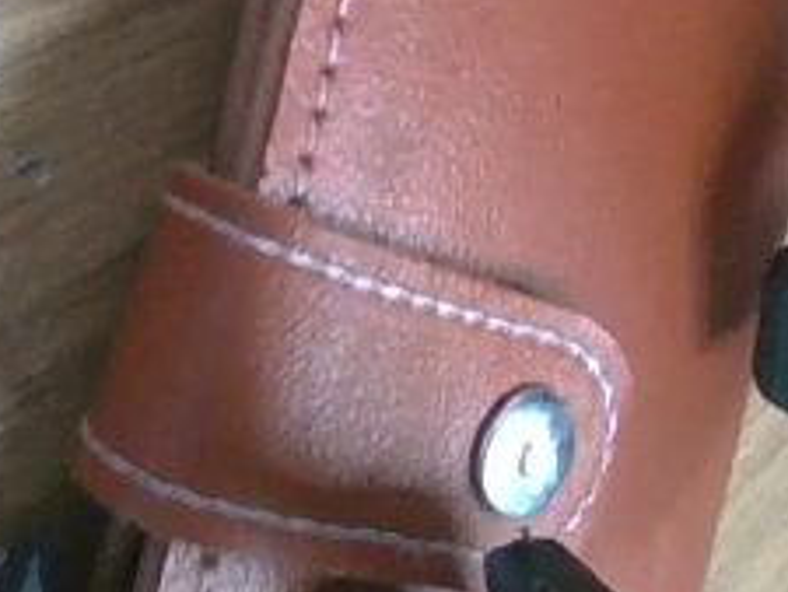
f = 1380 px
### Would cropping away the left half of this picture keep the metal snap in view? Format: JSON
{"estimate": "yes"}

### Suppose the metal snap gets flicked horizontally so it crosses the whole picture before leaving. Does it go left or right? Format: JSON
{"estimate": "left"}

